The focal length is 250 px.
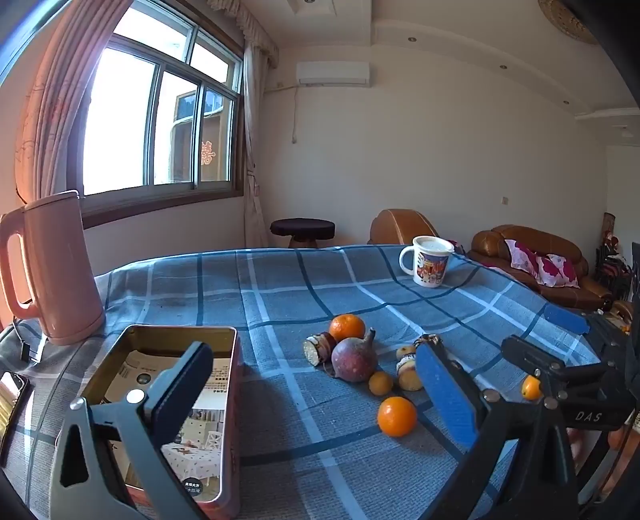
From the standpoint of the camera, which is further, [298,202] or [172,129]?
[298,202]

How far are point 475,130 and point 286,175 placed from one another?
225.4 cm

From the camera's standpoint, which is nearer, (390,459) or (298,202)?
(390,459)

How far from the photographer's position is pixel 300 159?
2426 mm

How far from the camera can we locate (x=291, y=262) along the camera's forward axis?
1.660ft

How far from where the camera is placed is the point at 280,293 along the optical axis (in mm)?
446

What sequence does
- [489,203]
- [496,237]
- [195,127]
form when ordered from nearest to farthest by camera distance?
[195,127]
[496,237]
[489,203]

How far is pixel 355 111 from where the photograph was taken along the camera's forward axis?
7.052 feet

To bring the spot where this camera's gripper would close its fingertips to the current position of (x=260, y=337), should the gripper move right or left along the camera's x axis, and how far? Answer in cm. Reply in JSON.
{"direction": "left", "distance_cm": 7.1}

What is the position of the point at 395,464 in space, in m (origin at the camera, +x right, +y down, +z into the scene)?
(0.070, 0.160, 0.151)

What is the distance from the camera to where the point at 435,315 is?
396 millimetres

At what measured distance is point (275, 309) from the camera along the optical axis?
1.288ft

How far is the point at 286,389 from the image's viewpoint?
0.776 ft

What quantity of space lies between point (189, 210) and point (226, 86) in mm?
1270

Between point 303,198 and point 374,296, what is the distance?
2285 mm

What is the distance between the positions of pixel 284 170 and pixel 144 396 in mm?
2709

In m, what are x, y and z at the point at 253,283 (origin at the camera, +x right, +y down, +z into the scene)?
(-0.114, 0.018, 0.456)

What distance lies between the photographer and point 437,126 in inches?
80.05

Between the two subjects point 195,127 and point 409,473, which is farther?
point 195,127

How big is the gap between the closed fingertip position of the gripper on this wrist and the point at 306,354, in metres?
0.170

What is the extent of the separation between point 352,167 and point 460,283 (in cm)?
218.9

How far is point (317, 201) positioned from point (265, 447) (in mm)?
2562

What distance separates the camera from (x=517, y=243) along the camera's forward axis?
182.4 cm

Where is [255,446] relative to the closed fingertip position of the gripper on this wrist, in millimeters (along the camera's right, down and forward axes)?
(-49, 114, 38)

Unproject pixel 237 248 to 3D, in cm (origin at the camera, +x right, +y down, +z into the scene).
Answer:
(-75.5, -25.3, 236.3)

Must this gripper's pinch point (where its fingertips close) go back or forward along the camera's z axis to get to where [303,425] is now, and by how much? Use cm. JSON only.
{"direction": "forward", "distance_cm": 6.3}

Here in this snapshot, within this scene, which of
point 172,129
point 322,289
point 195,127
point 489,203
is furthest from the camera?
point 489,203
